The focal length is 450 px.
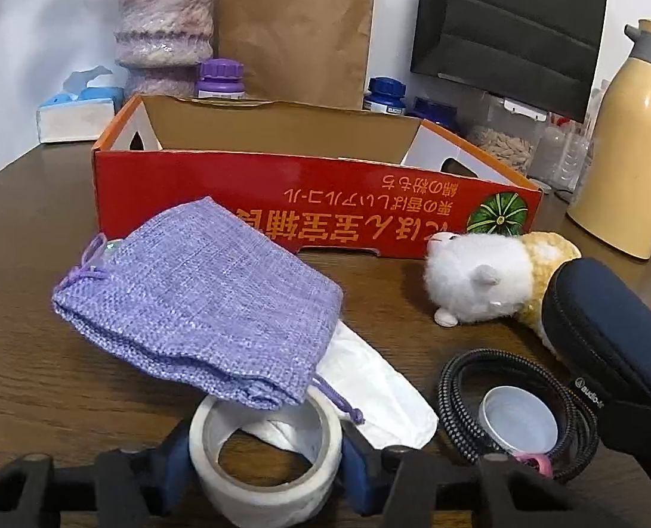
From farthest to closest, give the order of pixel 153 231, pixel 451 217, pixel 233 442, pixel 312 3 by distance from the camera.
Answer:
1. pixel 312 3
2. pixel 451 217
3. pixel 153 231
4. pixel 233 442

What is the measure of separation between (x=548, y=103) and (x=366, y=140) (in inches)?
11.96

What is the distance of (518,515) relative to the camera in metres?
0.066

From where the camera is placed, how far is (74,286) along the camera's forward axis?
135mm

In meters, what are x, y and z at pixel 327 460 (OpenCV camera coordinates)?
(0.002, 0.057, 0.121)

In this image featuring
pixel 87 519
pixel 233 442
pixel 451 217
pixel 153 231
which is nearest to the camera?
pixel 87 519

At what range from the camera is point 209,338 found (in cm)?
14.4

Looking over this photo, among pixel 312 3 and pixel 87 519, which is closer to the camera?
pixel 87 519

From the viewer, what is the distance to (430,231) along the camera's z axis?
322mm

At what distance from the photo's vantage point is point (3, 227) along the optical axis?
0.927 feet

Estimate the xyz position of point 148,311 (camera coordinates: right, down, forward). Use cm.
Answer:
(-6.0, 1.6, 14.2)

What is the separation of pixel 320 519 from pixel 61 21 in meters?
0.752

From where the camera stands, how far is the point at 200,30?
505 millimetres

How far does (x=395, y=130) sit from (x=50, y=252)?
0.399 m

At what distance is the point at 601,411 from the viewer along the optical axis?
132 millimetres

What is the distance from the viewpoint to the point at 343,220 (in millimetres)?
299

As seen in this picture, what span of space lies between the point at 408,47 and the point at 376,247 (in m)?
0.468

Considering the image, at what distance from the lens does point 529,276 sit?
0.256m

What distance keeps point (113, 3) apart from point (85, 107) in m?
0.222

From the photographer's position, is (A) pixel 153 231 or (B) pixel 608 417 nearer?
(B) pixel 608 417

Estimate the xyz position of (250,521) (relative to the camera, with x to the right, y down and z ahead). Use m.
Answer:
(-0.021, 0.076, 0.114)

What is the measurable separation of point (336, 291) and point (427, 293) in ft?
0.204

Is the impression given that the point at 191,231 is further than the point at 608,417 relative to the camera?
Yes
